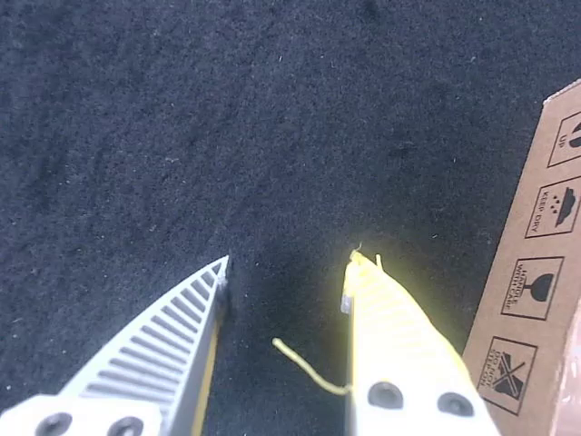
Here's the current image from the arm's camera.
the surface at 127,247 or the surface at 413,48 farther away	The surface at 413,48.
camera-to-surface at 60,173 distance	0.16 m.
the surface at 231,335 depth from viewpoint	0.16 m.
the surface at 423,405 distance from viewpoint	0.08 m.
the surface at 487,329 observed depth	0.16 m.
